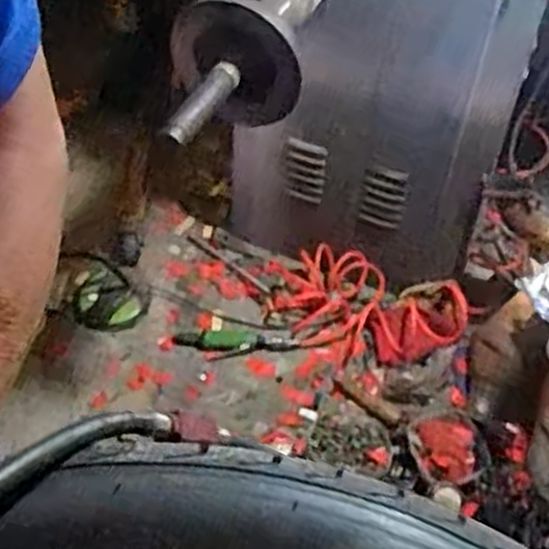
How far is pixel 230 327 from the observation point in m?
1.54

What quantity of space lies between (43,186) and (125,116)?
1.54 m

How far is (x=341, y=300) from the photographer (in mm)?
1541

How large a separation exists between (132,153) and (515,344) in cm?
93.1

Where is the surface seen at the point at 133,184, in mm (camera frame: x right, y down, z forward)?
(-306, -199, 1699)

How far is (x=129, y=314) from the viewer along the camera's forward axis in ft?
4.93

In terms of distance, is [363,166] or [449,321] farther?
[449,321]

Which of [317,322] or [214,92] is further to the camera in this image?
[317,322]

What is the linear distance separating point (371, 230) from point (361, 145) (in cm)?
18.7

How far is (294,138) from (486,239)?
56.1cm

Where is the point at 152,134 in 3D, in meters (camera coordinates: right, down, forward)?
(-0.286, -0.329, 1.810)

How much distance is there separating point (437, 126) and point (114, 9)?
0.88 meters

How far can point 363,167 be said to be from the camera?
135.5 cm

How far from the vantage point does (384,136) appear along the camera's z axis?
1317mm

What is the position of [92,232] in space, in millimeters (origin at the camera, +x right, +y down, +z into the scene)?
(-360, -86, 1568)

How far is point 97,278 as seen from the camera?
1557 mm

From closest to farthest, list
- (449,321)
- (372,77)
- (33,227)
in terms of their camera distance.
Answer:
1. (33,227)
2. (372,77)
3. (449,321)

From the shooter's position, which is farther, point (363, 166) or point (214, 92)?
point (363, 166)

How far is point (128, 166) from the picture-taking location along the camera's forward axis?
1.75m

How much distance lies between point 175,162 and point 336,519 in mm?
1527

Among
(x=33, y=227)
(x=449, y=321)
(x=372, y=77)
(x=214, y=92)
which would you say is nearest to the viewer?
(x=33, y=227)

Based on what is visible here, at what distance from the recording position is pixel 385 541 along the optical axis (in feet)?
1.05

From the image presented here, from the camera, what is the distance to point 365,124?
4.325 feet
